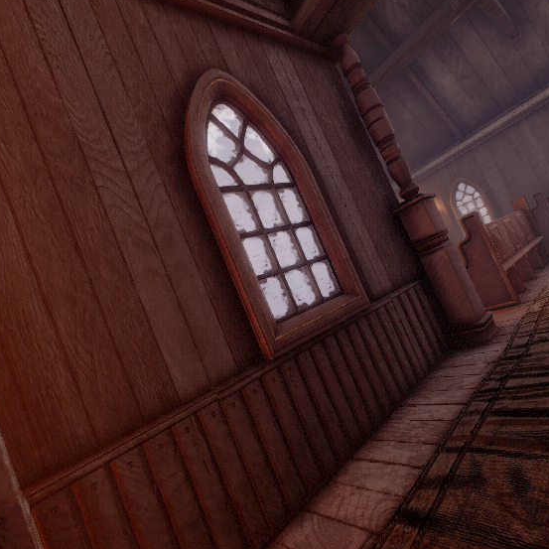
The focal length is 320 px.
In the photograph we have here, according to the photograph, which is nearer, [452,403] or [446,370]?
[452,403]

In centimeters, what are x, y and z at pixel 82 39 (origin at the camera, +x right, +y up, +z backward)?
(-121, 149, -208)

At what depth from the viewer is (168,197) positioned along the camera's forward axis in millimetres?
2048

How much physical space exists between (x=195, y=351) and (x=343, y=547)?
119 centimetres

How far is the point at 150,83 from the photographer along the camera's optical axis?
2.28 m

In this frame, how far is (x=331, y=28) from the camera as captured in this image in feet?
12.1

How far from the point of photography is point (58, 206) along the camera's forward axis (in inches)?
64.9

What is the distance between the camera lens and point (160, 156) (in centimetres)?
212

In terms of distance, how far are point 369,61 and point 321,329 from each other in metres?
11.2

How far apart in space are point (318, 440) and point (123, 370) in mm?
1288

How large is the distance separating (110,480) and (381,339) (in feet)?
7.25

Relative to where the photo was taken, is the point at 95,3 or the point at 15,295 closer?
the point at 15,295

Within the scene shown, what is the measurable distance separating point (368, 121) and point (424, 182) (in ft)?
35.1

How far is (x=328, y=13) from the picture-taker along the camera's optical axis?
3.48 metres

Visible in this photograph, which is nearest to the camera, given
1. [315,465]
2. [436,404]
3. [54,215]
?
[54,215]

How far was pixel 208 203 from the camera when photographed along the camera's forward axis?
2.12m

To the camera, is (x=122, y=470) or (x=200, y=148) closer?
(x=122, y=470)

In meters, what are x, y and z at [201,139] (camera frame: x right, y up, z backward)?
(-0.52, 0.95, -2.28)

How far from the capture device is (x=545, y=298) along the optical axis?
149 inches

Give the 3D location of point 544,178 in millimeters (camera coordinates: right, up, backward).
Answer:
(8654, 3066, -10309)

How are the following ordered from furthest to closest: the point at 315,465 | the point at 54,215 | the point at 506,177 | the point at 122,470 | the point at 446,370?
the point at 506,177
the point at 446,370
the point at 315,465
the point at 54,215
the point at 122,470

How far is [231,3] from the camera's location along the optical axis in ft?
10.00

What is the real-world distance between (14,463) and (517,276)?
562 cm
